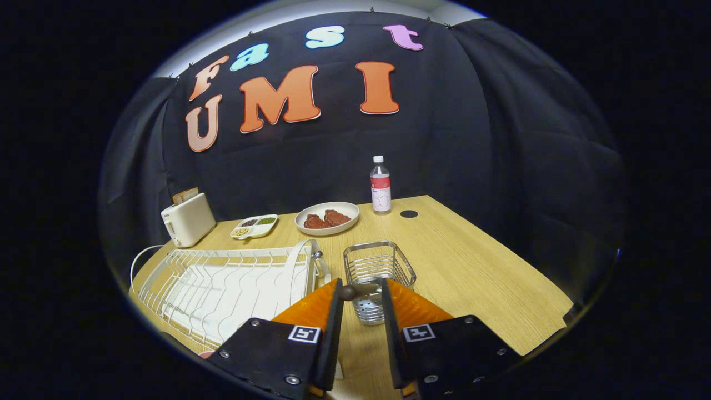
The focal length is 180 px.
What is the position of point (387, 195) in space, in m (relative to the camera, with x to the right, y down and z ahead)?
(0.075, -0.037, 0.504)

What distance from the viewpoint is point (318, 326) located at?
75 millimetres

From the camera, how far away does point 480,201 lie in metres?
0.72

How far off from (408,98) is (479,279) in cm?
69.4

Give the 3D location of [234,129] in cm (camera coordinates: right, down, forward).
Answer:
(-50.7, -35.7, 53.5)

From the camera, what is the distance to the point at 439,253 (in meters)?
0.31

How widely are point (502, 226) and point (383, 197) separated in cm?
69.4

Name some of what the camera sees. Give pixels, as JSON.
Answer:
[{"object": "wire basket", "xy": [379, 265]}]

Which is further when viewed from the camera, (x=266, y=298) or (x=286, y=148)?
(x=286, y=148)

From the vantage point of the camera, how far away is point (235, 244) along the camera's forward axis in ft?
1.36

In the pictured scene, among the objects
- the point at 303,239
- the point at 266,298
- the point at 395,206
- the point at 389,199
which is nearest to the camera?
the point at 266,298

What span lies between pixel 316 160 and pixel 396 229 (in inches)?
15.71

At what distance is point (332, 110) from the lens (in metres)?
0.56

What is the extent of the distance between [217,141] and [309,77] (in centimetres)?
48.2

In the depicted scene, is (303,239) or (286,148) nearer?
(303,239)

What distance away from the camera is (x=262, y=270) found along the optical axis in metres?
0.30

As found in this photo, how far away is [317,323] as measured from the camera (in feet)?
0.25

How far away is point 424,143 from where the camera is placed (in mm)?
626
